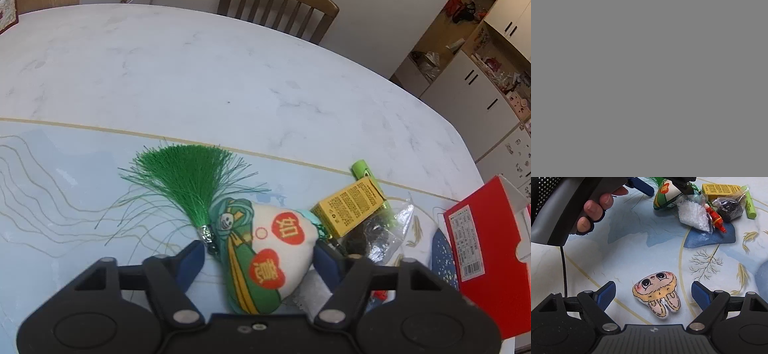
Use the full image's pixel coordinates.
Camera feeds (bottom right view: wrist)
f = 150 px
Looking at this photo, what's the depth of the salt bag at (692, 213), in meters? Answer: That's 0.211 m.
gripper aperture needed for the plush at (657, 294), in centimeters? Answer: Around 4.1 cm across.
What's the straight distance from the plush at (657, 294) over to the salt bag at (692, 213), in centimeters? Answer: Best guess: 12.9 cm.
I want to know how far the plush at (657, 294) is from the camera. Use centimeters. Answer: Roughly 15.2 cm from the viewpoint.
